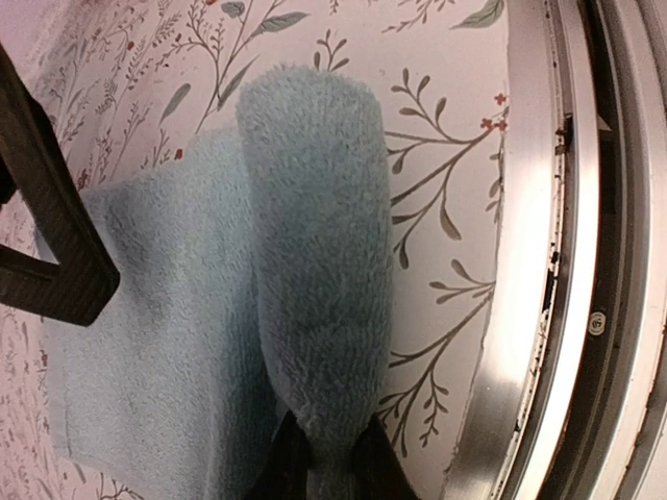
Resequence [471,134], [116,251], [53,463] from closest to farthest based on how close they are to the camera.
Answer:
1. [471,134]
2. [116,251]
3. [53,463]

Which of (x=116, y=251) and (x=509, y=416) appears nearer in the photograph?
(x=509, y=416)

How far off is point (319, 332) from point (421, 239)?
47 millimetres

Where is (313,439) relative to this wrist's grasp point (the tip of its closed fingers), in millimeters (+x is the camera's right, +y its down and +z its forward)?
(-4, -5, -17)

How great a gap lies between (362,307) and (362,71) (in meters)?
0.09

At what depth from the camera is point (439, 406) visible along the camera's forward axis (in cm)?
9.7

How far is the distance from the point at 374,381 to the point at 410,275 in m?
0.04

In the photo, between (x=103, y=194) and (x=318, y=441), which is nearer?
(x=318, y=441)

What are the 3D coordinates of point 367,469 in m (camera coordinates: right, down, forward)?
(0.008, 0.047, 0.064)

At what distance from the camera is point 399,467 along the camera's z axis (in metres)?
0.06

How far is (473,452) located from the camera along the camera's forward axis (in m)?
0.09

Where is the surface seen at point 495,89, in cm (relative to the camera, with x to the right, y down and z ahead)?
(5.5, -5.2, 10.3)

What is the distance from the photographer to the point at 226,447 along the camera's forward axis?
0.11 metres

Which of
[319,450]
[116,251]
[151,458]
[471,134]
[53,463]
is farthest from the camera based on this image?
[53,463]

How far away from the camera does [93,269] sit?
8.3 centimetres

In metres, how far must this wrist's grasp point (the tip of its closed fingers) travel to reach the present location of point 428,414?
0.03

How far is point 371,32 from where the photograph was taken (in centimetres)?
12.4

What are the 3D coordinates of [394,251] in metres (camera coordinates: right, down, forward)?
(0.020, 0.002, 0.110)

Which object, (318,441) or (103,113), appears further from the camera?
(103,113)

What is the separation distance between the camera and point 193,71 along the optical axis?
162 millimetres

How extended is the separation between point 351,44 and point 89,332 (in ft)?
0.62

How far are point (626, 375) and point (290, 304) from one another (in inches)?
4.04

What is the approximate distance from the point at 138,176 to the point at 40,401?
20.9 cm

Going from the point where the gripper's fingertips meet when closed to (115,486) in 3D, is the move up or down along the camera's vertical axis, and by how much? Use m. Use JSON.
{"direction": "down", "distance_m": 0.093}

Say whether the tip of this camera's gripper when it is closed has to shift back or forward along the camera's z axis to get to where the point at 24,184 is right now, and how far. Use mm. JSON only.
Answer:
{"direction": "back", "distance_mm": 26}

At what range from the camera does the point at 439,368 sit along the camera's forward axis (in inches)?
3.91

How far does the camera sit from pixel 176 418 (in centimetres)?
12.4
